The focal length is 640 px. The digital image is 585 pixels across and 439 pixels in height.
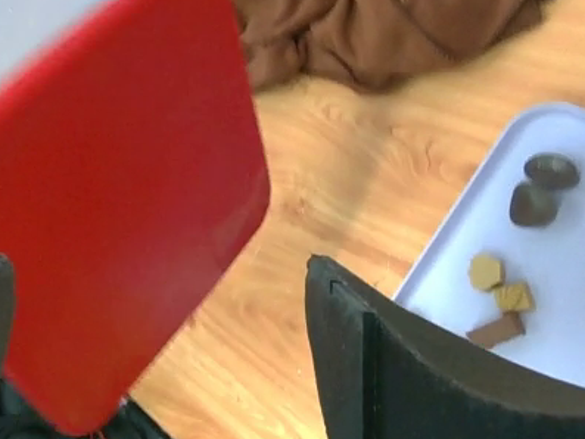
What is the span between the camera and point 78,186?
0.252 m

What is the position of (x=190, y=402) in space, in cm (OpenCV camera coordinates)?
(-10.6, 18.9, 65.6)

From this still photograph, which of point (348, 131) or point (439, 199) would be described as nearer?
point (439, 199)

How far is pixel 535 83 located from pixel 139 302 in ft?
1.218

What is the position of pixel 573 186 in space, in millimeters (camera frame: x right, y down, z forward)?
(196, -25, 488)

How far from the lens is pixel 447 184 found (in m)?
0.552

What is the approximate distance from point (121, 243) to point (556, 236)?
33.9 centimetres

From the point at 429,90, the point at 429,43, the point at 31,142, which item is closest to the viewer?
the point at 31,142

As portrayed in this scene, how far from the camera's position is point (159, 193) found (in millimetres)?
300

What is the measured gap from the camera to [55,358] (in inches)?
10.95

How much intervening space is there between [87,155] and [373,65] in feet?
1.239

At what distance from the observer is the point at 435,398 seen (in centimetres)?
7.7

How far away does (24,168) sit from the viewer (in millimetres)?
226

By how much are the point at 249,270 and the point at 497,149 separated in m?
0.260

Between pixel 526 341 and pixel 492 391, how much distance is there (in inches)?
17.64

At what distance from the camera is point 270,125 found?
669 mm

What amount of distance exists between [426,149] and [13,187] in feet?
1.339

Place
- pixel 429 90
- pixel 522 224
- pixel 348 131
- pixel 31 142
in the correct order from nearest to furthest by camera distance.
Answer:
pixel 31 142 → pixel 522 224 → pixel 429 90 → pixel 348 131

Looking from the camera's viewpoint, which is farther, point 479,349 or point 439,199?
point 439,199

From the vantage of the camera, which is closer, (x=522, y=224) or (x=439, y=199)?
(x=522, y=224)

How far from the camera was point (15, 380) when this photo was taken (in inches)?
10.35

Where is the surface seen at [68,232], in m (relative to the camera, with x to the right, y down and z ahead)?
(-0.094, 0.006, 0.257)

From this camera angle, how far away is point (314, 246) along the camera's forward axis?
0.612m
